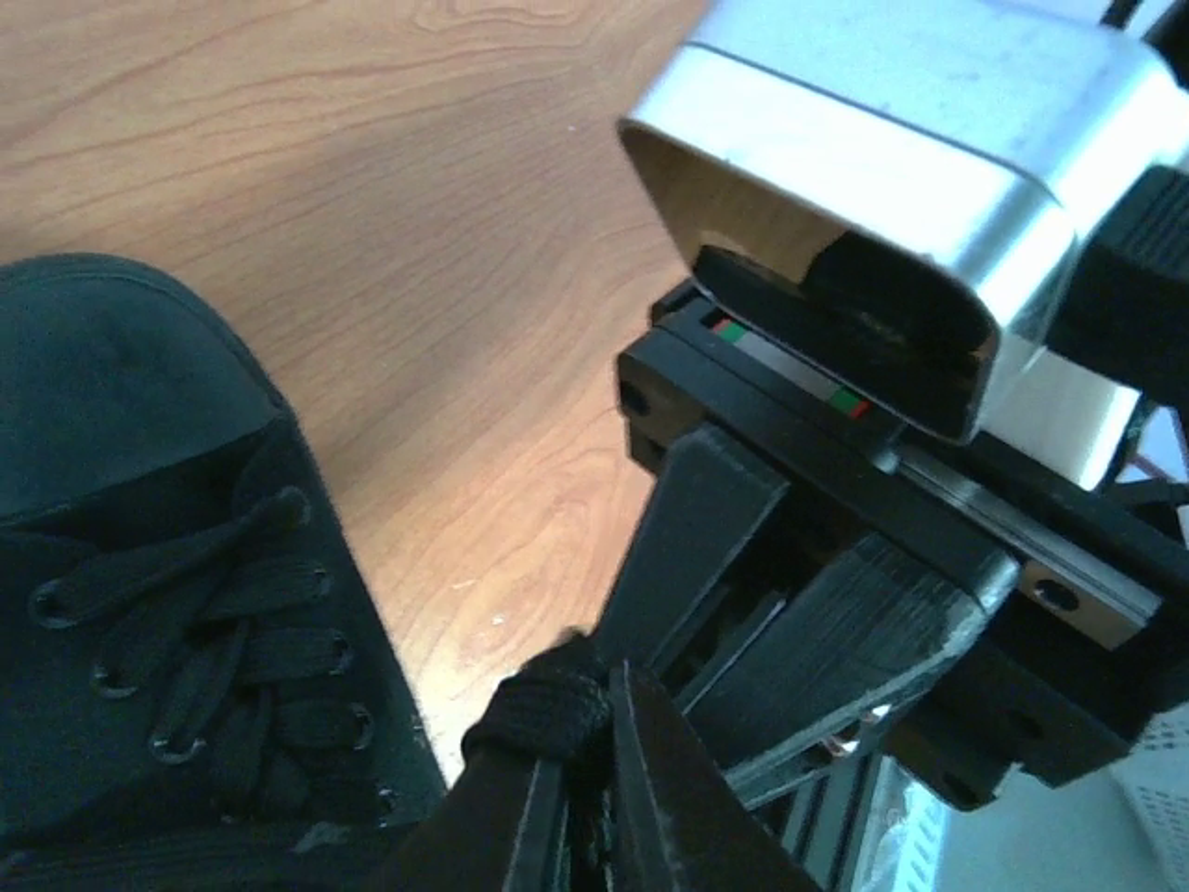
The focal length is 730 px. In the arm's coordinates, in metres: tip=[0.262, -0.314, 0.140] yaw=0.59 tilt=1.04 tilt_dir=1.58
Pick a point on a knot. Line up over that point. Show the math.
Knot: at (550, 710)
Where the gripper would land: (345, 717)
Gap right in the image ≈ -0.016 m, after correcting for the viewing angle (in raw pixels, the point is right of the landing spot)
Gap up in the image ≈ 0.000 m
Image right, in the arm's axes = (cos(yaw), sin(yaw)) = (cos(0.59), sin(0.59)) = (0.831, 0.556)
Image up, in the arm's axes = (-sin(yaw), cos(yaw)) = (-0.556, 0.831)
Move = gap right * image right + gap up * image up = -0.016 * (0.831, 0.556) + 0.000 * (-0.556, 0.831) = (-0.013, -0.009) m
Target = tip + move = (0.262, -0.314) + (-0.013, -0.009) = (0.249, -0.323) m
Distance to move = sqrt((-0.013)^2 + (-0.009)^2) = 0.016 m
Lined up before the move (within 0.02 m)? 0.016 < 0.02, so yes
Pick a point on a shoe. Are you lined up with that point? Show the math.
Shoe: at (212, 725)
Where the gripper would land: (345, 717)
Gap right in the image ≈ -0.021 m
Gap up in the image ≈ -0.001 m
Image right, in the arm's axes = (cos(yaw), sin(yaw)) = (cos(0.59), sin(0.59)) = (0.831, 0.556)
Image up, in the arm's axes = (-sin(yaw), cos(yaw)) = (-0.556, 0.831)
Move = gap right * image right + gap up * image up = -0.021 * (0.831, 0.556) + (-0.001) * (-0.556, 0.831) = (-0.017, -0.013) m
Target = tip + move = (0.262, -0.314) + (-0.017, -0.013) = (0.245, -0.327) m
Distance to move = sqrt((-0.017)^2 + (-0.013)^2) = 0.021 m
Lined up (within 0.02 m)? 0.021 >= 0.02, so no
